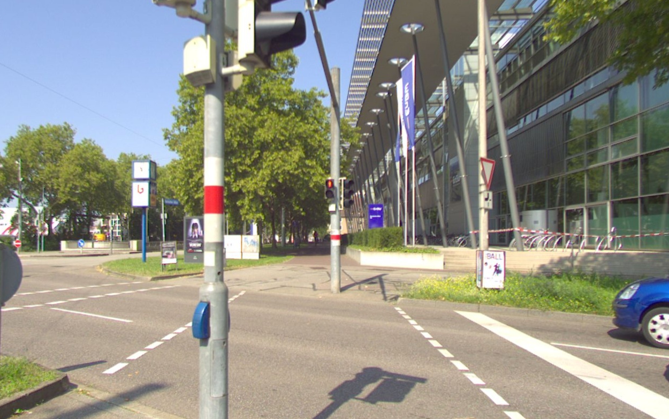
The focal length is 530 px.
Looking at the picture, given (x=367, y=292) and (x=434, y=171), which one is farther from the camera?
(x=434, y=171)

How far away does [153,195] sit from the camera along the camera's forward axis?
92.1ft

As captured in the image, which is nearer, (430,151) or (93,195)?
(430,151)

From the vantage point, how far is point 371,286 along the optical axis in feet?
56.1

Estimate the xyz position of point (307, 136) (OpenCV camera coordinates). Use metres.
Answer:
(-2.00, -5.11, 39.04)

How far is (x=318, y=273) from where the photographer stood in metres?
22.3

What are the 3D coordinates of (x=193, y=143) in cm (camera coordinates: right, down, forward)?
(-954, -435, 3556)

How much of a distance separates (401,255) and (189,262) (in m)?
10.6

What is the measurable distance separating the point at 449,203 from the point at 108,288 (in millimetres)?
45271

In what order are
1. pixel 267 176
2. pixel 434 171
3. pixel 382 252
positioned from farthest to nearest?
pixel 434 171 > pixel 267 176 > pixel 382 252

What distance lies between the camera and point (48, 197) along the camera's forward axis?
7170 centimetres

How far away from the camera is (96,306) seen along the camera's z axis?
11844mm

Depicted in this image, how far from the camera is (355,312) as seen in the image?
11778 mm

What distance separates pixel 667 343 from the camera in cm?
810

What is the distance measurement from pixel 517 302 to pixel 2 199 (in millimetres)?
69878

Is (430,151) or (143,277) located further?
(430,151)

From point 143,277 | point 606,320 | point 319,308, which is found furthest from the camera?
point 143,277

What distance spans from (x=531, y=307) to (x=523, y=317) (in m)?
0.34

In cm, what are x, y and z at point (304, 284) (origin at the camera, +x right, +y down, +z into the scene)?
(-102, 247, 1799)

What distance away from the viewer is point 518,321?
35.3 feet

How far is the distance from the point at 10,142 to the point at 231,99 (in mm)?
79749

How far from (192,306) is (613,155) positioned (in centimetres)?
2567

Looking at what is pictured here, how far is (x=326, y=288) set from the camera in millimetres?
16511
